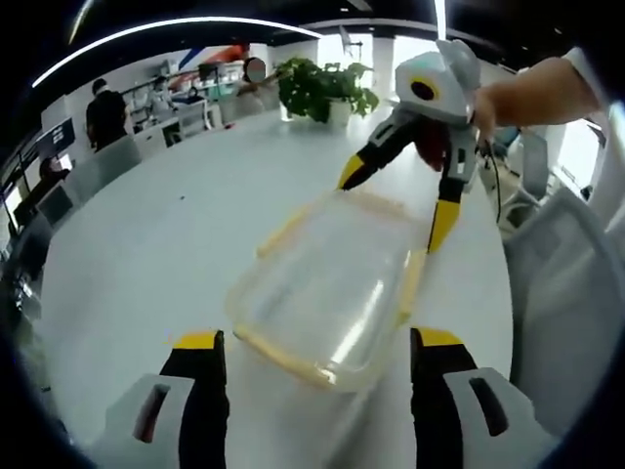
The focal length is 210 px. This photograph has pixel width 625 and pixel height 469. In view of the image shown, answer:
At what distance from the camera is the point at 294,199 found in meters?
0.34

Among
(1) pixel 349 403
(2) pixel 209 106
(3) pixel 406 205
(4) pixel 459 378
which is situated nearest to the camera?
(4) pixel 459 378

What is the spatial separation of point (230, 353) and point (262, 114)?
1.25 m

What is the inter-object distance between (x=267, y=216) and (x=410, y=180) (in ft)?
1.01

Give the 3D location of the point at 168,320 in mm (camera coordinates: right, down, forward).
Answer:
(-163, 94, 169)

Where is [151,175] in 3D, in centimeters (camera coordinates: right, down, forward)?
(-51.6, -18.5, 47.2)

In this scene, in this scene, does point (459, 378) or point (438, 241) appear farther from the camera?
point (438, 241)

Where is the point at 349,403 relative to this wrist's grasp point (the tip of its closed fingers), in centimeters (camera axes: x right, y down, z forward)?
(2.8, 8.5, 0.1)

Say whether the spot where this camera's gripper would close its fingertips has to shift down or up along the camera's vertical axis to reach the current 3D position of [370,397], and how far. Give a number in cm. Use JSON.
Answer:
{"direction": "down", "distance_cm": 8.3}

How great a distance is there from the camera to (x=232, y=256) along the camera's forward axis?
24.3cm

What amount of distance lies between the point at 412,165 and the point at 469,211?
200 millimetres

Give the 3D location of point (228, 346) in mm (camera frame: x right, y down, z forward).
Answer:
(-83, 103, 160)

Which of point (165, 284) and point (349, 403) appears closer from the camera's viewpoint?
point (349, 403)

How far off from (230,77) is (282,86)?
5168 millimetres

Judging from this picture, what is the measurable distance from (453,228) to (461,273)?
9.7 centimetres

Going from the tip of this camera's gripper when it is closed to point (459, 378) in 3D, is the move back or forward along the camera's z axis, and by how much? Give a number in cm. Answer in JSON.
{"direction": "back", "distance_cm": 7.5}

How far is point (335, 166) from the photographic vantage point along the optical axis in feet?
1.44

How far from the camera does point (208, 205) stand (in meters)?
0.33

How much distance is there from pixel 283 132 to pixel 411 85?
2.076ft

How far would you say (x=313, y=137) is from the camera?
61.6cm

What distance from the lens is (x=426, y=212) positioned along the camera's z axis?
1.040 feet

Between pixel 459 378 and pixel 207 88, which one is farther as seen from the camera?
pixel 207 88

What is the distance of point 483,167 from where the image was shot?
261.5cm

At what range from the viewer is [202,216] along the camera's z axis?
0.999 ft

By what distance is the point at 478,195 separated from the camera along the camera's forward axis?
378mm

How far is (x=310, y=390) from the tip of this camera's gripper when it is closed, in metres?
0.08

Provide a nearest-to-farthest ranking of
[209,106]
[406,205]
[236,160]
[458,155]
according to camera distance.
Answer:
[458,155] → [406,205] → [236,160] → [209,106]
